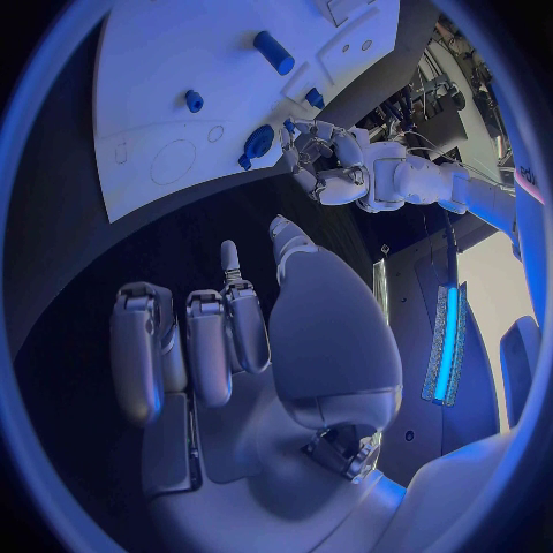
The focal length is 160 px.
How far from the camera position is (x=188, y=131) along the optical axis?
131 millimetres

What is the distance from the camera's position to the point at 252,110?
0.17m

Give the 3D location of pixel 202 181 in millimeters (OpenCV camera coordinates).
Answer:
(-123, -133, 237)

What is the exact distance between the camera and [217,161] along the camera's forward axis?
0.22 m

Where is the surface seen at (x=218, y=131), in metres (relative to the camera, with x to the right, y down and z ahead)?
(-0.072, -0.153, 0.165)

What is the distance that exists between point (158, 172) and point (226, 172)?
5.74 inches

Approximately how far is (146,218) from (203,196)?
0.431ft

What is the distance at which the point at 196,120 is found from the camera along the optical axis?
12.6cm

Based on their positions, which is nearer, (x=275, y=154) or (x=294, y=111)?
(x=294, y=111)

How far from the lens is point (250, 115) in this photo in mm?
175

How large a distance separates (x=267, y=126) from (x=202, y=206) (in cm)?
19.1

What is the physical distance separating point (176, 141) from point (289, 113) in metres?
0.20

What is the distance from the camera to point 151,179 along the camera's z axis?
14.4 centimetres

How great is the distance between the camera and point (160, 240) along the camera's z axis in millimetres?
240

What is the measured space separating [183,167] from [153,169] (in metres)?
0.05

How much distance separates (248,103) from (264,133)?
0.238 feet

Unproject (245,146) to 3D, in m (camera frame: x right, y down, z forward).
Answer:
(-0.045, -0.178, 0.231)

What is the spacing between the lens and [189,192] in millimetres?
258

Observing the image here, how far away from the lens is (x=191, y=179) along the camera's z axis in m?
0.21
